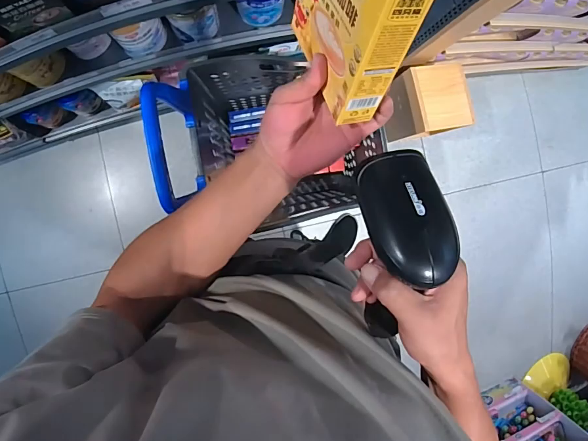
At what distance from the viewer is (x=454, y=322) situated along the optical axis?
283mm

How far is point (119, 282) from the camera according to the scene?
37.8cm

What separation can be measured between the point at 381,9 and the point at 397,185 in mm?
121

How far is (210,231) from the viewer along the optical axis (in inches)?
15.50

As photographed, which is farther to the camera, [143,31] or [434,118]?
[434,118]

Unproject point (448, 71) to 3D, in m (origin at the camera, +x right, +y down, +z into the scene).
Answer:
(0.475, -0.451, 1.105)

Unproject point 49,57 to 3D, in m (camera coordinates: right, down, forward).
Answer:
(-0.601, -0.416, 0.810)

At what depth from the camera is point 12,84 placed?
2.694 feet

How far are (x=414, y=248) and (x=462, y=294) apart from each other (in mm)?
67

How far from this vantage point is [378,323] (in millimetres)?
358

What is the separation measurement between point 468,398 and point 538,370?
1.77 meters

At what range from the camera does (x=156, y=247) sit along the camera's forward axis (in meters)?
0.39

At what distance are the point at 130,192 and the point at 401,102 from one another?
3.215ft

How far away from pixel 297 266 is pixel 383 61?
0.22 meters

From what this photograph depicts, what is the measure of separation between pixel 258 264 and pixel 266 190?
3.50 inches

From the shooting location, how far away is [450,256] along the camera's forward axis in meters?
0.27

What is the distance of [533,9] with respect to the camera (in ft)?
2.30

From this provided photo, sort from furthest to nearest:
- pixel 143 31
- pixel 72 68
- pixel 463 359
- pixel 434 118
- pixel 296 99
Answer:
pixel 434 118 > pixel 72 68 > pixel 143 31 > pixel 296 99 > pixel 463 359

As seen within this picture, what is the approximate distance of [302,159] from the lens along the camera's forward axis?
384 millimetres

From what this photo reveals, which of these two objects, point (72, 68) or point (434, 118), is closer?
point (72, 68)

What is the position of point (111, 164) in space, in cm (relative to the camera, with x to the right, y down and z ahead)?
(-65.6, -20.7, 134.0)

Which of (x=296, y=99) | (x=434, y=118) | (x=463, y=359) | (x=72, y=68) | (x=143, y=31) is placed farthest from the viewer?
(x=434, y=118)
